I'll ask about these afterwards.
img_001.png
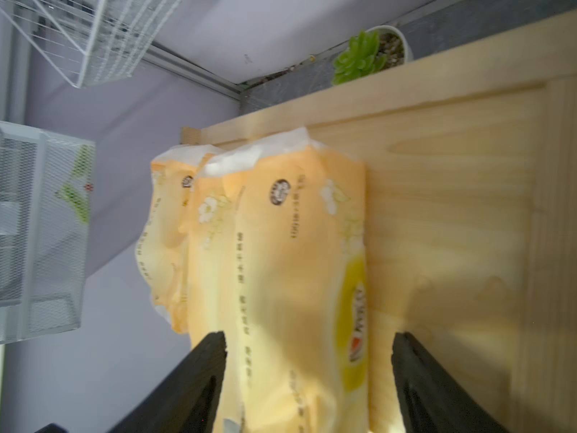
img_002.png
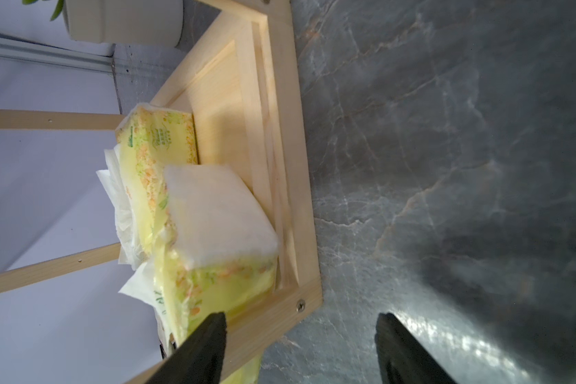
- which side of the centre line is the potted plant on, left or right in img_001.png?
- right
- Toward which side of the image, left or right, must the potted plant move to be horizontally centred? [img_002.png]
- right
